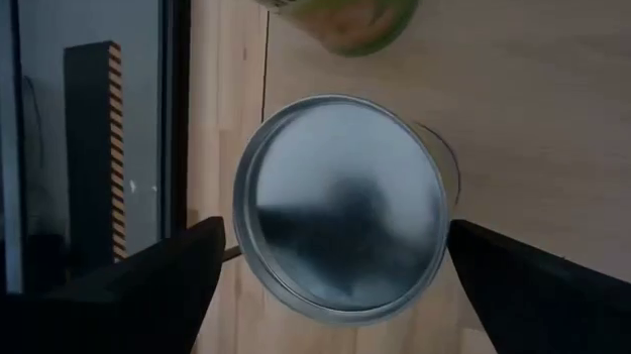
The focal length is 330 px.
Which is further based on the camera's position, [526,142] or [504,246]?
[526,142]

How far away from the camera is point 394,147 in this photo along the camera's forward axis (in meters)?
0.100

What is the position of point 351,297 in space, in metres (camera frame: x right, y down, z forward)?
(0.012, 0.040, 0.109)

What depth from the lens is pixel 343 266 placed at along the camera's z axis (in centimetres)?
11.0

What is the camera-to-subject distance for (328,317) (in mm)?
109

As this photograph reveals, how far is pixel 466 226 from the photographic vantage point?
3.95 inches

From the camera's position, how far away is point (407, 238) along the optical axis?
0.336 ft

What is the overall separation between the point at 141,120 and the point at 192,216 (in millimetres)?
113

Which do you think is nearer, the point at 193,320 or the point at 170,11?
the point at 193,320

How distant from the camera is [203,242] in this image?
0.286ft

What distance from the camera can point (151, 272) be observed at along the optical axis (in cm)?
6.6

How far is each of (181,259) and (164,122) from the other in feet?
0.859

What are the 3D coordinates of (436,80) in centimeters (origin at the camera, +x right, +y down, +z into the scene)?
(6.4, -5.1, 17.2)

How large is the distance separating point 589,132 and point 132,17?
38.2 cm

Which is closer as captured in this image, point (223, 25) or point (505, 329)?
point (505, 329)

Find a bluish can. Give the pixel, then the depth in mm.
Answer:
[342, 201], 108 mm

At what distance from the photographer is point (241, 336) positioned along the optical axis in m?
0.287

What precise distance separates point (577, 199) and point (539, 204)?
1.5 cm
